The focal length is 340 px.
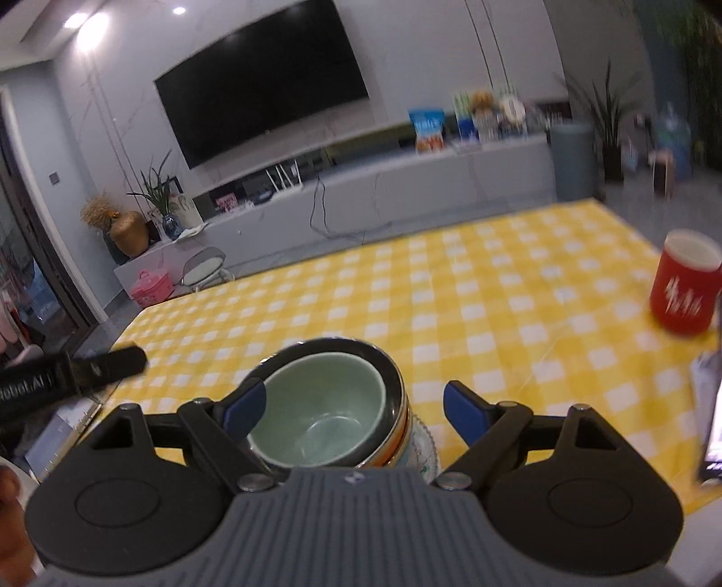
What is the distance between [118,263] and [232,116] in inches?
60.83

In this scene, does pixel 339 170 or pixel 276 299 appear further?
pixel 339 170

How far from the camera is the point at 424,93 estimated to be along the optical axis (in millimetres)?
1591

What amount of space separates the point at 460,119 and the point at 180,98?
170.0 centimetres

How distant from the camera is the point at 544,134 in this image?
145.1 centimetres

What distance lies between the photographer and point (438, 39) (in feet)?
4.559

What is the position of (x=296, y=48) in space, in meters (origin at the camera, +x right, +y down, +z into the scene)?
(-0.324, -1.390, 1.418)

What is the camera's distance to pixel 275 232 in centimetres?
190.8

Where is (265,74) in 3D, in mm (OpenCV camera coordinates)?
(-508, -1285, 1517)

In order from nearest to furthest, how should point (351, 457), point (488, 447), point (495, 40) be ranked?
1. point (488, 447)
2. point (351, 457)
3. point (495, 40)

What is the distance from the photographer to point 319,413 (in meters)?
0.221

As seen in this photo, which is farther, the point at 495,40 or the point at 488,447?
the point at 495,40

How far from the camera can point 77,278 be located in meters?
2.014

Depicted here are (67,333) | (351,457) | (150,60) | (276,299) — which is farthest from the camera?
(67,333)

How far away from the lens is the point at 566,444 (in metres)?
0.064

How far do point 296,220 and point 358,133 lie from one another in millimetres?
626

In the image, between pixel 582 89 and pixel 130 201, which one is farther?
pixel 130 201

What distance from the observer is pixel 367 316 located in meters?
0.459

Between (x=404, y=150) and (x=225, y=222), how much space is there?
1.152 meters

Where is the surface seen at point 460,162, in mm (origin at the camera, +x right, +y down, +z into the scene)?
(535, -731, 1566)

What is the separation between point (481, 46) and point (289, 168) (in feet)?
4.479

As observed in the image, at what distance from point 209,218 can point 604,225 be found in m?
2.273

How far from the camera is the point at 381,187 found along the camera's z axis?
5.572 ft
